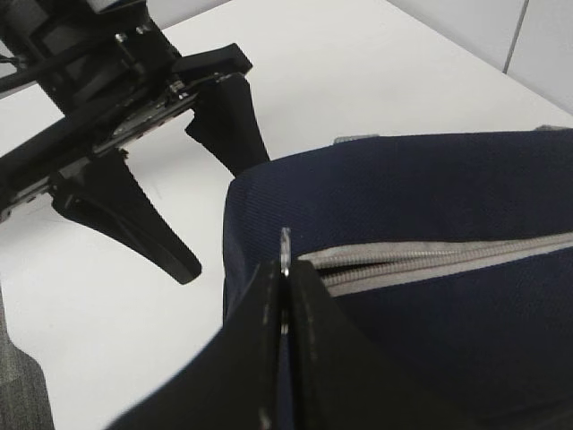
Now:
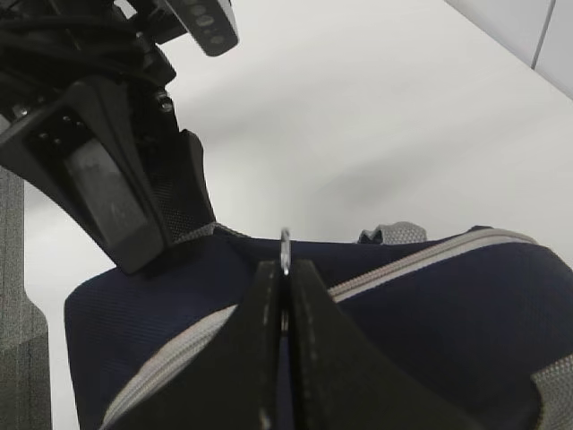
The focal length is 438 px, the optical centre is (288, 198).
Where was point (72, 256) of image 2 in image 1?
[62, 293]
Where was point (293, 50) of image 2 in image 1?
[270, 66]
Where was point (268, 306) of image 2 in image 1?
on the gripper
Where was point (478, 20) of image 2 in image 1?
[446, 31]
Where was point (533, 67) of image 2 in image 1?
[505, 72]
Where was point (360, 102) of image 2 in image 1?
[348, 112]
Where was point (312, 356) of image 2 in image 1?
on the gripper
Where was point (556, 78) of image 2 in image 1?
[529, 80]
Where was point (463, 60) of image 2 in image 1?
[439, 68]
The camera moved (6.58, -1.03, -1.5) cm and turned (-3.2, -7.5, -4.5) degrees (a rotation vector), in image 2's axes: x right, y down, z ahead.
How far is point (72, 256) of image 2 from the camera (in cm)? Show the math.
Same point in image 1: (62, 293)
Lens distortion: small
Corrected for the turn = (62, 293) rotated by (3.2, 7.5, 4.5) degrees = (127, 248)
Parallax in x = 127 - 72 = 55 px
Pixels from centre = 127 - 288 = -161 px
Depth = (focal length * move right - pixels from centre * move ahead) / parallax = (438 * 6.58 - (-161) * (-1.5)) / 55 = (2882.04 - 241.5) / 55 = 2640.54 / 55 = 48.0 cm
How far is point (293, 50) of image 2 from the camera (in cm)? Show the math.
Same point in image 1: (270, 66)
Lens distortion: small
Corrected for the turn = (270, 66) rotated by (3.2, 7.5, 4.5) degrees = (339, 39)
Parallax in x = 339 - 293 = 46 px
Pixels from centre = 339 - 288 = 51 px
Depth = (focal length * move right - pixels from centre * move ahead) / parallax = (438 * 6.58 - 51 * (-1.5)) / 46 = (2882.04 - (-76.5)) / 46 = 2958.54 / 46 = 64.3 cm
